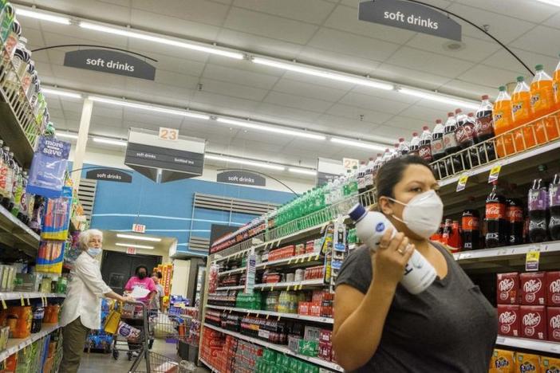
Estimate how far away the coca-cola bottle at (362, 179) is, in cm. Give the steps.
Endpoints: (363, 161), (360, 193)
Actual span ~ 25.4 cm
Span in the image = sqrt((363 - 360)**2 + (193 - 161)**2) = 32 px
Focal length ~ 480 px
Depth = focal length * actual span / span in the image = 480 * 25.4 / 32 = 381.0 cm
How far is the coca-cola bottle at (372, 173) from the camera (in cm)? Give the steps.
Endpoints: (379, 154), (367, 189)
Actual span ~ 28.9 cm
Span in the image = sqrt((379 - 367)**2 + (189 - 154)**2) = 37 px
Depth = focal length * actual span / span in the image = 480 * 28.9 / 37 = 374.9 cm
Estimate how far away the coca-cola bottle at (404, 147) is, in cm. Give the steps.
Endpoints: (403, 137), (403, 155)
Actual span ~ 12.7 cm
Span in the image = 155 - 137 = 18 px
Depth = focal length * actual span / span in the image = 480 * 12.7 / 18 = 338.7 cm
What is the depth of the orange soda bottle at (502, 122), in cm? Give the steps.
Endpoints: (500, 87), (505, 156)
Actual span ~ 36.1 cm
Span in the image = sqrt((505 - 500)**2 + (156 - 87)**2) = 69 px
Depth = focal length * actual span / span in the image = 480 * 36.1 / 69 = 251.1 cm
